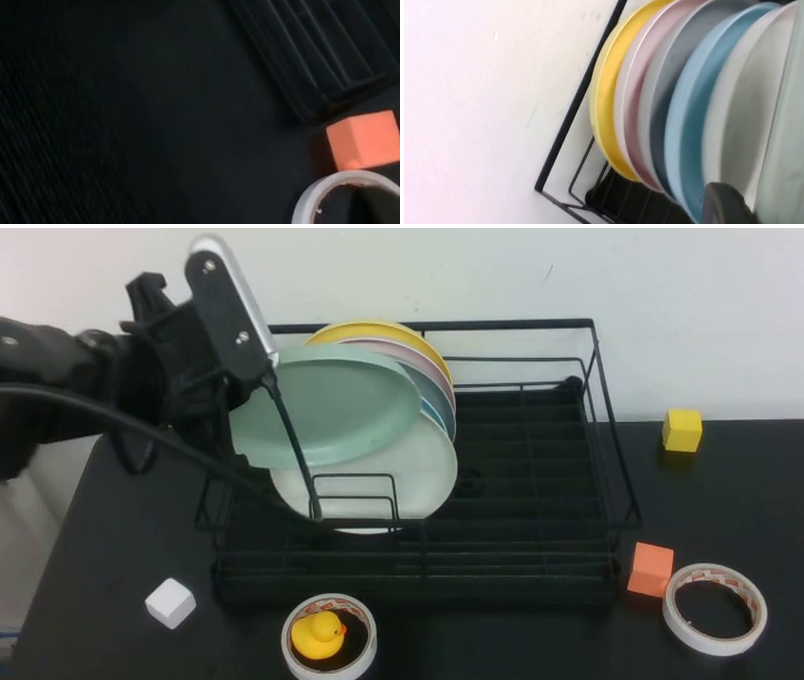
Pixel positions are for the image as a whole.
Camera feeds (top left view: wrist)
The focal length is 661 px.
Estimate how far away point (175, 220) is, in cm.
47.5
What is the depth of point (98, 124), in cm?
48.6
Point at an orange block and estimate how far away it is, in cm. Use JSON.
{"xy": [367, 139], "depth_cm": 48.6}
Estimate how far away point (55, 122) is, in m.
0.480
